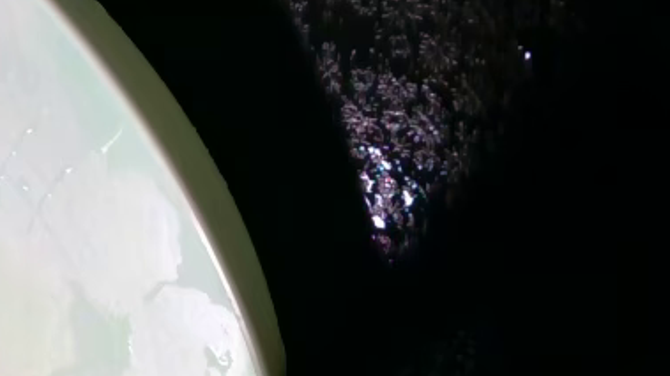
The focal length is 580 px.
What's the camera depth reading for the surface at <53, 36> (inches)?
3.3 inches

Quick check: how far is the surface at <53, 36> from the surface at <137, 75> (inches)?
0.6 inches

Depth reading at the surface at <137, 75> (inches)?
3.3 inches

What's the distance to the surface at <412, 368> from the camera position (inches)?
3.4 inches

